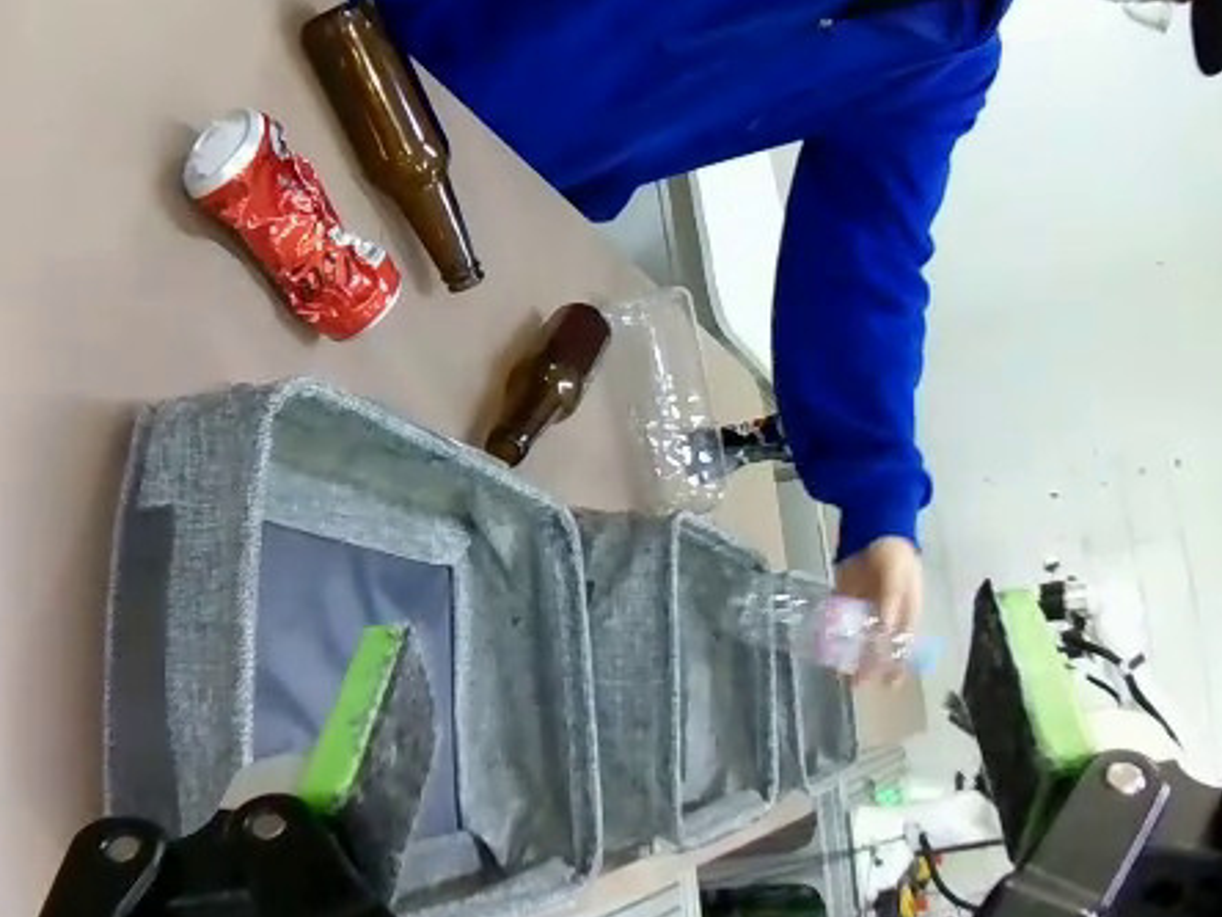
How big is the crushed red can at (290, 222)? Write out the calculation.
Physical size: about 12.6 cm
Edge pixels: (208, 130), (376, 320)
Size in pixels = sqrt((376 - 208)^2 + (320 - 130)^2) = 254 px
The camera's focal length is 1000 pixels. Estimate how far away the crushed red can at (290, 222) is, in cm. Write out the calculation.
Depth = focal length * physical size / size in pixels = 1000 * 12.6 / 254 = 49.6 cm
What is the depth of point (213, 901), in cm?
8.7
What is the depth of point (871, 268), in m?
0.848
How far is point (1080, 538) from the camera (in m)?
3.102
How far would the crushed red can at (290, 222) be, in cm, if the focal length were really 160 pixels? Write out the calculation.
Depth = focal length * physical size / size in pixels = 160 * 12.6 / 254 = 7.9 cm
